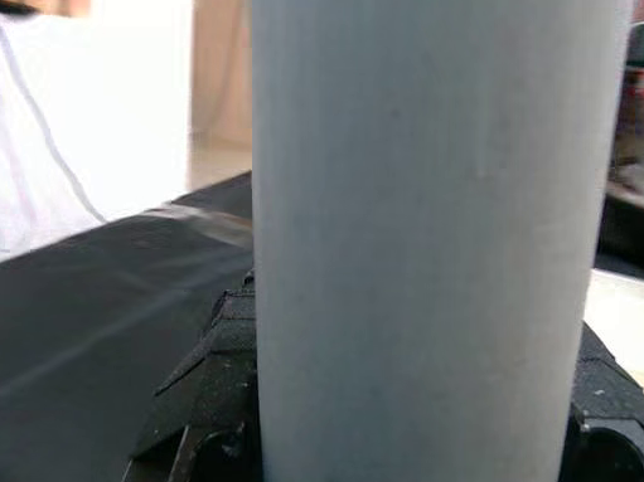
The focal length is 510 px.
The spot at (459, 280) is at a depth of 5 cm.
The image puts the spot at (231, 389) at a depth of 7 cm.
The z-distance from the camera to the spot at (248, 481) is 6 cm.
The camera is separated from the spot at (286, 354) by 6 cm.
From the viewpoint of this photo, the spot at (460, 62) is 5 cm away.
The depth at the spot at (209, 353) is 7 cm.
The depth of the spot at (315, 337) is 5 cm.
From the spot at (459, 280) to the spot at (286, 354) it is 2 cm.
